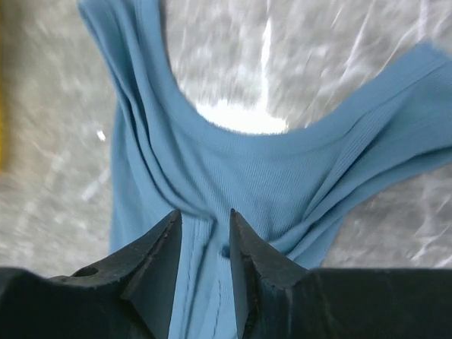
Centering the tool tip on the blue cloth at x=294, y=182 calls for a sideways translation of 0.064 m right.
